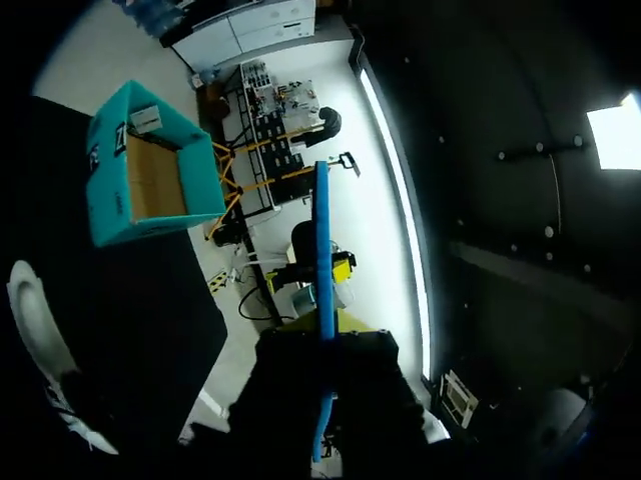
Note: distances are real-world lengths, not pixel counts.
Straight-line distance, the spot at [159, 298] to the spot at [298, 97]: 3.4 m.
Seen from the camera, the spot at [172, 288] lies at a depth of 0.4 m.
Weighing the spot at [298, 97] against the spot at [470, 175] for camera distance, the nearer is the spot at [470, 175].
